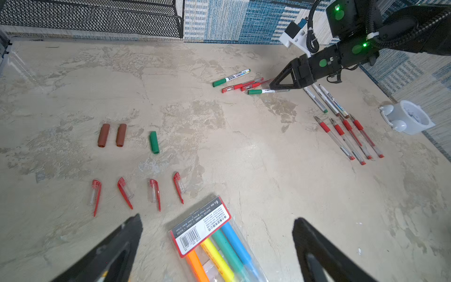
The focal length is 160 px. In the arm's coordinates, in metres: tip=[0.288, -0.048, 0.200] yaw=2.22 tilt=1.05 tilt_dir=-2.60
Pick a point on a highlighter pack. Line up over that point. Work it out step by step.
Highlighter pack: at (210, 243)
Spot straight below the gripper: (193, 239)
Offset right in the picture ≈ 0.026 m
Offset up in the picture ≈ -0.005 m
Picture right, in the arm's axes = (cos(yaw), sin(yaw)) = (cos(2.22), sin(2.22)) = (-0.605, 0.797)
Picture up, in the arm's axes = (-sin(yaw), cos(yaw)) = (-0.797, -0.605)
Move = offset right · picture right + offset up · picture up = 0.026 · (-0.605, 0.797) + (-0.005) · (-0.797, -0.605) = (-0.012, 0.024) m
Target = tip + move = (0.288, -0.048) + (-0.012, 0.024) = (0.276, -0.024) m
Length of the move = √((-0.012)² + 0.024²) = 0.027 m
Lined up before moving (within 0.02 m)? 0.027 ≥ 0.02, so no
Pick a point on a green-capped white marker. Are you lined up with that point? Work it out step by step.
Green-capped white marker: at (221, 81)
Spot straight below the gripper: (193, 239)
Offset right in the picture ≈ 0.052 m
Offset up in the picture ≈ 0.338 m
Picture right, in the arm's axes = (cos(yaw), sin(yaw)) = (cos(2.22), sin(2.22)) = (-0.605, 0.797)
Picture up, in the arm's axes = (-sin(yaw), cos(yaw)) = (-0.797, -0.605)
Move = offset right · picture right + offset up · picture up = 0.052 · (-0.605, 0.797) + 0.338 · (-0.797, -0.605) = (-0.301, -0.163) m
Target = tip + move = (0.288, -0.048) + (-0.301, -0.163) = (-0.013, -0.211) m
Length of the move = √((-0.301)² + (-0.163)²) = 0.342 m
Lined up (within 0.02 m)? 0.342 ≥ 0.02, so no
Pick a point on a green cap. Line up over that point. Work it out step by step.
Green cap: at (251, 92)
Spot straight below the gripper: (193, 239)
Offset right in the picture ≈ 0.136 m
Offset up in the picture ≈ 0.321 m
Picture right, in the arm's axes = (cos(yaw), sin(yaw)) = (cos(2.22), sin(2.22)) = (-0.605, 0.797)
Picture up, in the arm's axes = (-sin(yaw), cos(yaw)) = (-0.797, -0.605)
Move = offset right · picture right + offset up · picture up = 0.136 · (-0.605, 0.797) + 0.321 · (-0.797, -0.605) = (-0.338, -0.086) m
Target = tip + move = (0.288, -0.048) + (-0.338, -0.086) = (-0.050, -0.134) m
Length of the move = √((-0.338)² + (-0.086)²) = 0.349 m
Lined up before moving (within 0.02 m)? 0.349 ≥ 0.02, so no
